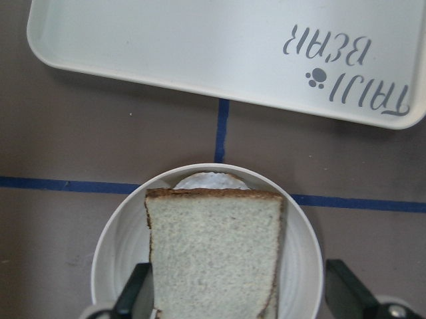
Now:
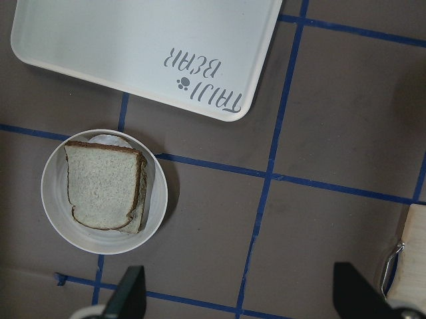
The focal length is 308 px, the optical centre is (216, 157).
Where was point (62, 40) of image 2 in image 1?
[113, 26]
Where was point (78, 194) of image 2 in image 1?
[167, 288]
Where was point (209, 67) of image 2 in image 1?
[354, 49]
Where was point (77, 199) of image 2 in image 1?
[166, 297]
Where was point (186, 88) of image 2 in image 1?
[321, 84]
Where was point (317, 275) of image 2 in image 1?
out of view
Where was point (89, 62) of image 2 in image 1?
[161, 58]
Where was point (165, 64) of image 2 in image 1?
[285, 51]
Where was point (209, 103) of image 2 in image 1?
[360, 105]
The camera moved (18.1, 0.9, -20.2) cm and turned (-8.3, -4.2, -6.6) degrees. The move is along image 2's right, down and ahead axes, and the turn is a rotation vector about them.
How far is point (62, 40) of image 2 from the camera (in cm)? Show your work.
In image 1: (113, 26)
Lens distortion: small
Without the rotation = (113, 26) rotated by (8.3, 4.2, 6.6) degrees = (150, -38)
Disparity in x = 150 - 62 = 88 px
Pixels from centre = 150 - 216 = -66 px
Depth = (focal length * move right - pixels from centre * move ahead) / disparity = (308 * 18.1 - (-66) * (-20.2)) / 88 = (5574.8 - 1333.2) / 88 = 4241.6 / 88 = 48.2 cm
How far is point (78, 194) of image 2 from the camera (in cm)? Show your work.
In image 1: (167, 288)
Lens distortion: small
Without the rotation = (167, 288) rotated by (8.3, 4.2, 6.6) degrees = (180, 232)
Disparity in x = 180 - 78 = 102 px
Pixels from centre = 180 - 216 = -36 px
Depth = (focal length * move right - pixels from centre * move ahead) / disparity = (308 * 18.1 - (-36) * (-20.2)) / 102 = (5574.8 - 727.2) / 102 = 4847.6 / 102 = 47.5 cm
